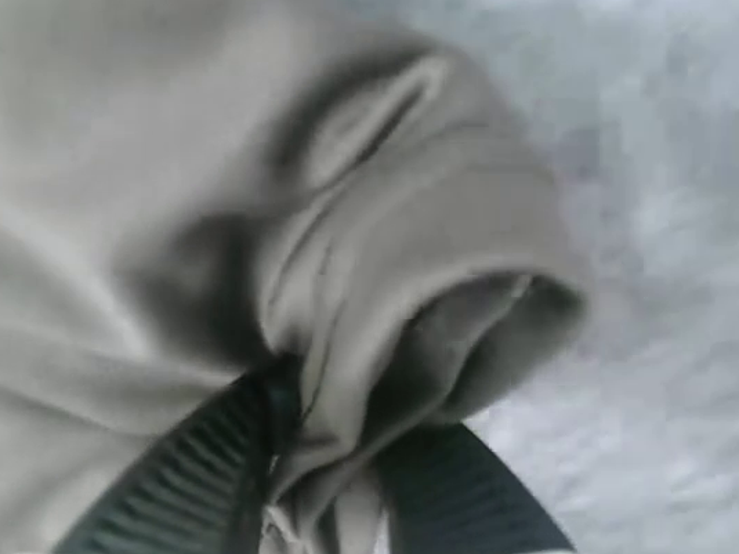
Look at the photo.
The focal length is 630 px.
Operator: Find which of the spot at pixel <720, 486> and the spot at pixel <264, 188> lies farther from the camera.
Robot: The spot at pixel <720, 486>
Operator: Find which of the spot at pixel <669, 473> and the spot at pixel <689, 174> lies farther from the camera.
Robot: The spot at pixel <669, 473>
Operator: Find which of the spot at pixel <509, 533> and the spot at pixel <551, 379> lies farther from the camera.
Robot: The spot at pixel <551, 379>
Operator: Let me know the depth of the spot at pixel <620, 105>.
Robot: Approximately 10 cm
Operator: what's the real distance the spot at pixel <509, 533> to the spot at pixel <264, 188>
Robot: Approximately 7 cm
